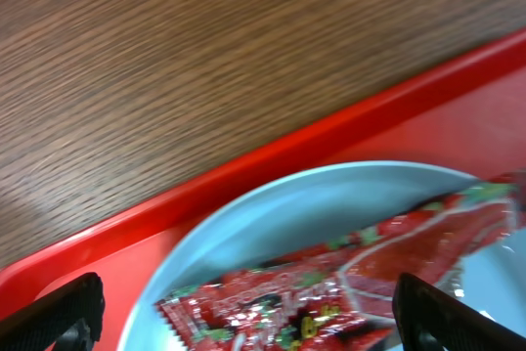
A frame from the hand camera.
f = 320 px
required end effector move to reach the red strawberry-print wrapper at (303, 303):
21 mm to the right, 23 mm down and 16 mm forward
